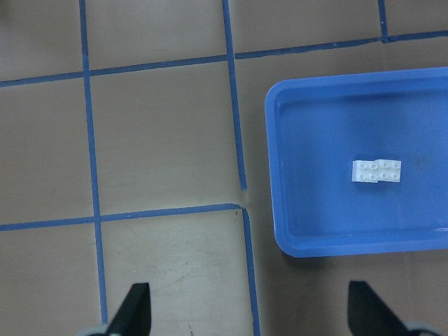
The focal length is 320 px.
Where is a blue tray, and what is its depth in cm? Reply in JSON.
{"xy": [327, 122], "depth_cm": 51.2}
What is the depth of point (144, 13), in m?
0.54
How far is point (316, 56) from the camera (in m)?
0.52
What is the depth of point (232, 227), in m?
0.51
